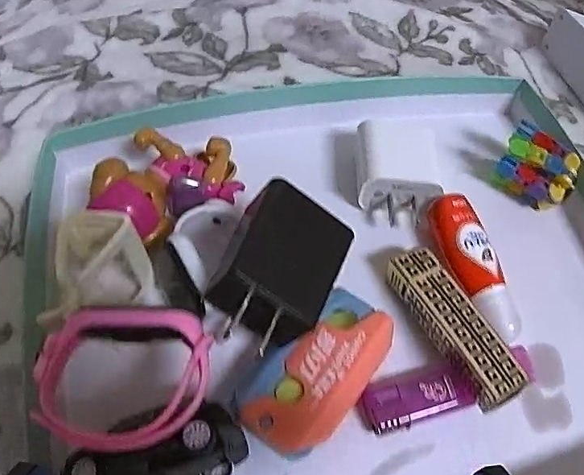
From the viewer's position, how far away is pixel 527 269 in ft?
0.78

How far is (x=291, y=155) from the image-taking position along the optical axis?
0.885 feet

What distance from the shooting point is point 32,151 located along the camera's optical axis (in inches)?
10.83

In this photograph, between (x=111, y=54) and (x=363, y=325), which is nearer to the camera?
(x=363, y=325)

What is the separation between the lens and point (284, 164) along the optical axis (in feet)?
0.87

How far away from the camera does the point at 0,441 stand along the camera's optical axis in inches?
7.08

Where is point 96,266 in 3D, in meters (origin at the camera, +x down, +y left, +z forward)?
(0.009, 0.072, 0.173)

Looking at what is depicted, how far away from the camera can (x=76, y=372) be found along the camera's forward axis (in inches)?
7.81

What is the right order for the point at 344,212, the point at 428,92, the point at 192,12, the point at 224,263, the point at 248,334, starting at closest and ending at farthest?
the point at 224,263 < the point at 248,334 < the point at 344,212 < the point at 428,92 < the point at 192,12

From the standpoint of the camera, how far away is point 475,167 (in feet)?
0.90

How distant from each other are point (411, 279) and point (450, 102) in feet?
0.46

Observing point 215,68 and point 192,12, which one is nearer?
point 215,68

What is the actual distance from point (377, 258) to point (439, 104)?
11.9 centimetres

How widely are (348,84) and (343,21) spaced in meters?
0.12

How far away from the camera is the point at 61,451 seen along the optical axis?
18.0 cm

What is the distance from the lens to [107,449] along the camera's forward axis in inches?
5.56

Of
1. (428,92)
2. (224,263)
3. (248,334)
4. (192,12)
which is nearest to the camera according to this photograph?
(224,263)

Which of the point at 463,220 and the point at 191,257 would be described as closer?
the point at 191,257

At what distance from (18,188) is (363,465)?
238 millimetres

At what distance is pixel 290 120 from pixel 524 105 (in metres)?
0.15

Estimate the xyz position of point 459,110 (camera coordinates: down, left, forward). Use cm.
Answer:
(-8.3, -10.6, 29.7)

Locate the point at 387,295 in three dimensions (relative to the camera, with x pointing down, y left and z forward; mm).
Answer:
(26, -44, 224)

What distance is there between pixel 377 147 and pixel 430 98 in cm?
7.4
